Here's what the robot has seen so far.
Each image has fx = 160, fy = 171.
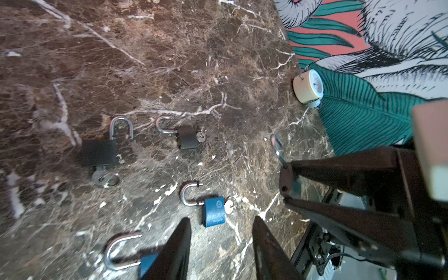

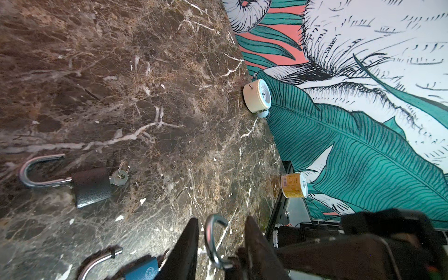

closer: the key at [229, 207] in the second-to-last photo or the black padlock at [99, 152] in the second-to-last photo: black padlock
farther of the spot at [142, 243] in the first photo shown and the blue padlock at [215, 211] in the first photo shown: blue padlock at [215, 211] in the first photo shown
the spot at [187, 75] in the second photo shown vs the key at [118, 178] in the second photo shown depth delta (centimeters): 13.0
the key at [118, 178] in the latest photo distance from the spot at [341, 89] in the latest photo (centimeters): 59.9
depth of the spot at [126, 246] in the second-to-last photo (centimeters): 18.4
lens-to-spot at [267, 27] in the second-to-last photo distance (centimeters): 47.8
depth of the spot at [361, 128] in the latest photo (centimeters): 48.8
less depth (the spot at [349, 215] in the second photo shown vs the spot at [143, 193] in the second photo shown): spot at [349, 215] in the second photo shown
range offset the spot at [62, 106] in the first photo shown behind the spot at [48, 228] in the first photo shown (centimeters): 2.4
